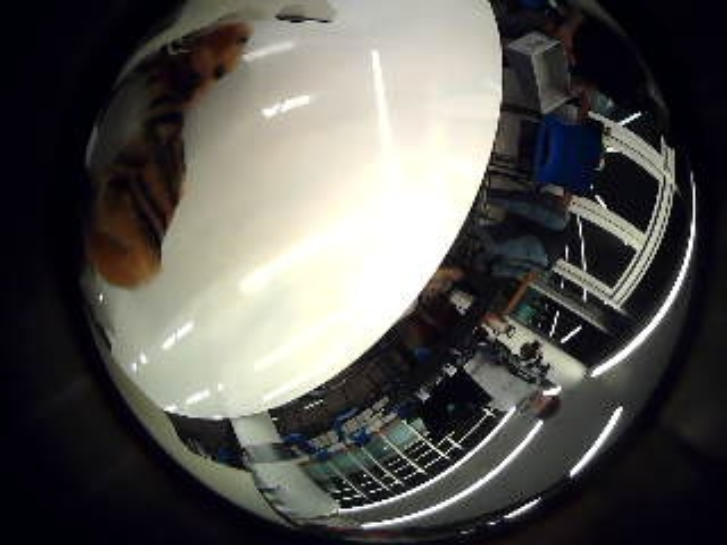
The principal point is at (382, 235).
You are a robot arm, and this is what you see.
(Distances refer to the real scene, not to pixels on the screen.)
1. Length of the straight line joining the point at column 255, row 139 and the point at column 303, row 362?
24.5 centimeters.
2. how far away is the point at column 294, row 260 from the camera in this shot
12.0 centimeters.
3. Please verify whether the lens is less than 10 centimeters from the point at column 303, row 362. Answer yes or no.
No.
